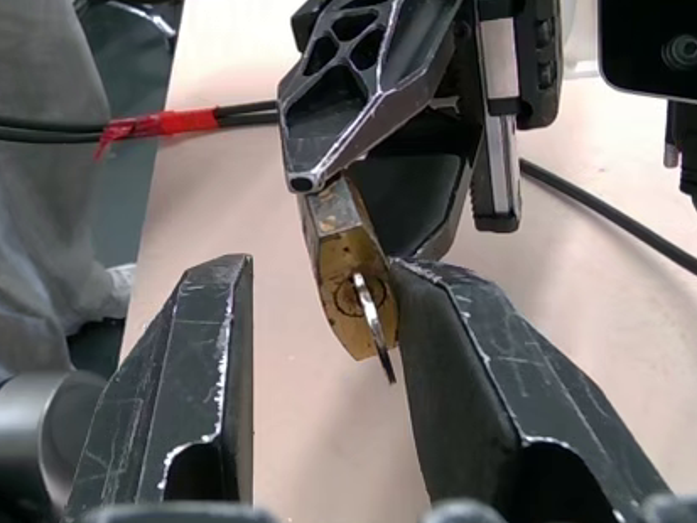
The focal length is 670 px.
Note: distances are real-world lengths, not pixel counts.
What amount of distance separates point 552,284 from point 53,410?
0.829 feet

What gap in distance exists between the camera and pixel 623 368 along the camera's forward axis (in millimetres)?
259

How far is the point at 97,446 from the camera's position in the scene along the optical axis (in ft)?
0.196

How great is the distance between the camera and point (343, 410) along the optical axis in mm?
249

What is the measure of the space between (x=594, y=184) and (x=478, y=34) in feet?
0.636

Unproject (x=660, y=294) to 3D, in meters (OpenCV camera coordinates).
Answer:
(0.124, 0.013, 0.282)

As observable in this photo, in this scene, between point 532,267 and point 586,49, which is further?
point 532,267

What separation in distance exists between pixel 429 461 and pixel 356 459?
0.515 ft

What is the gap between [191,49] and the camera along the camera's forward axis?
419 mm

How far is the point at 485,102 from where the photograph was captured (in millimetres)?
162

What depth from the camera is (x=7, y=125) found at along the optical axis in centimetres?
31.1

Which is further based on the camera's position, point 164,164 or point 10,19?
point 10,19

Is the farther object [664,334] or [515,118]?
[664,334]

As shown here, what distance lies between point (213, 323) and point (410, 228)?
0.077 metres

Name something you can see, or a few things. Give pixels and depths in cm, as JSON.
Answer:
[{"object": "key", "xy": [372, 323], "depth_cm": 9.0}]

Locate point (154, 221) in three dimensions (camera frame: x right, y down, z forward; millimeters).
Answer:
(-94, -20, 316)

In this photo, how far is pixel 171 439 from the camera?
60 millimetres

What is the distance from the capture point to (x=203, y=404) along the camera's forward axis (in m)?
0.063
